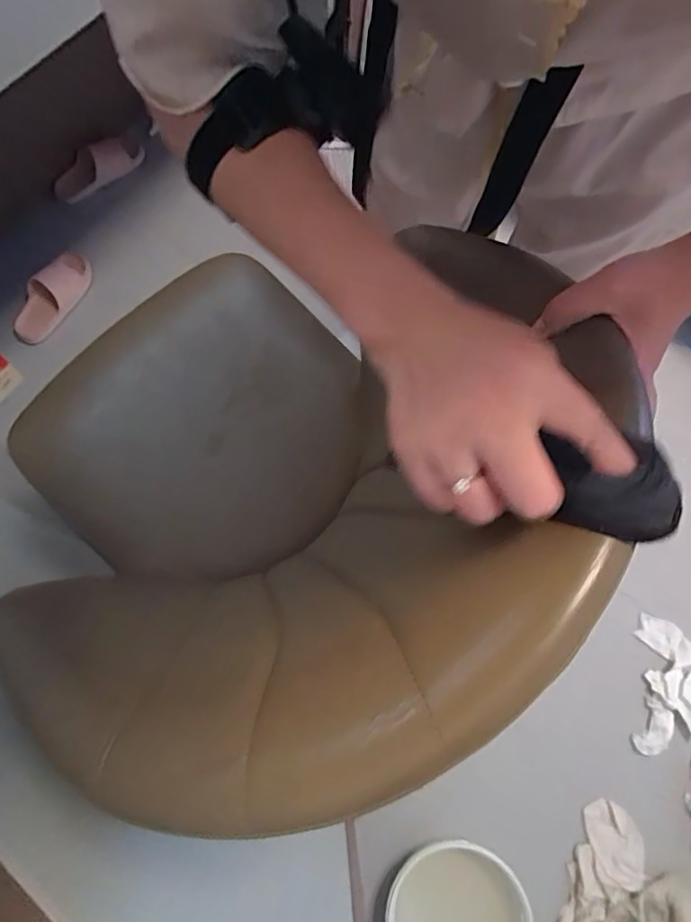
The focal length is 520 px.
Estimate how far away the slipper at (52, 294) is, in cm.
130.4
